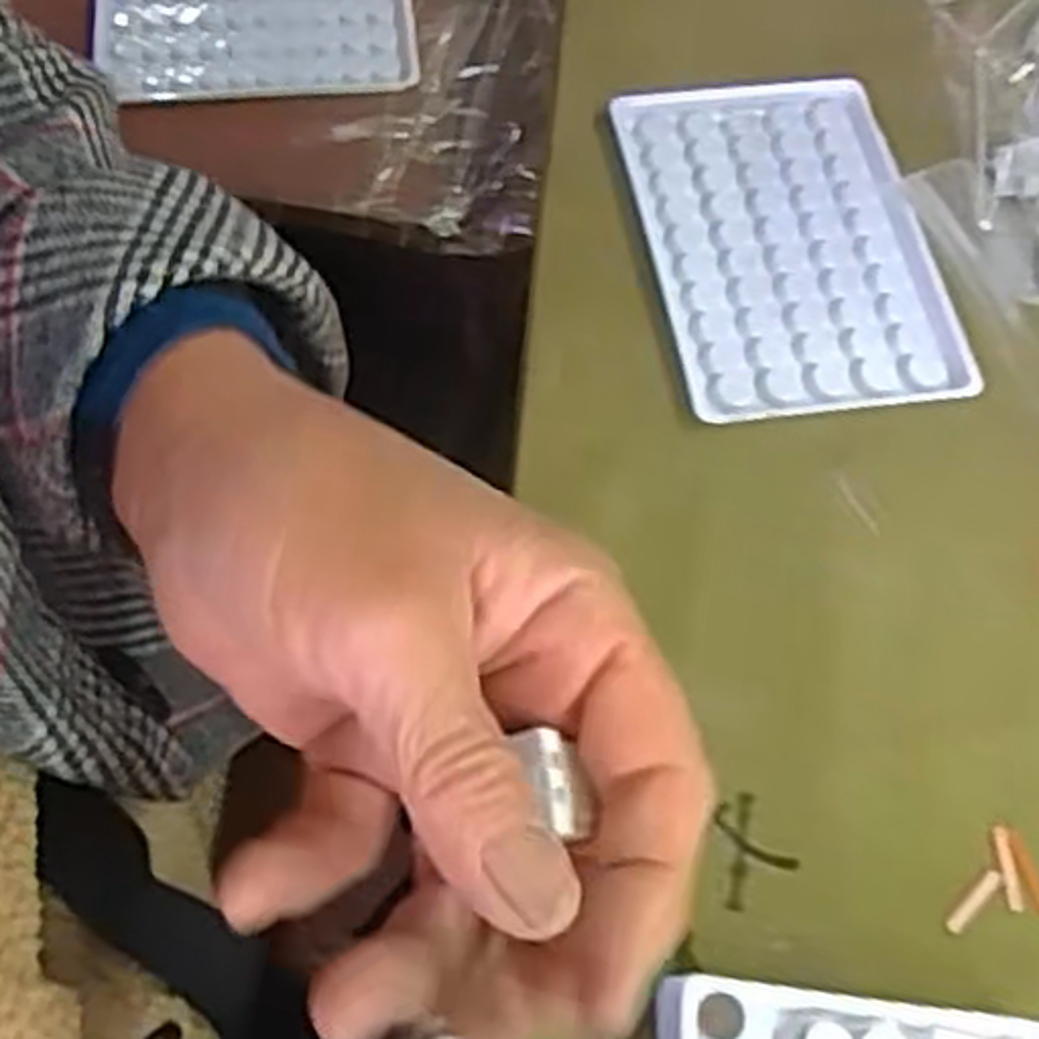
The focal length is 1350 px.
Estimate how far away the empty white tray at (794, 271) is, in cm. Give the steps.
Opposite edges: (749, 86), (841, 412)
Actual size ≈ 11.5 cm
Size in pixels = √((841 − 749)² + (412 − 86)²) = 339 px
Distance from the camera = focal length × actual size / size in pixels = 1350 × 11.5 / 339 = 45.8 cm
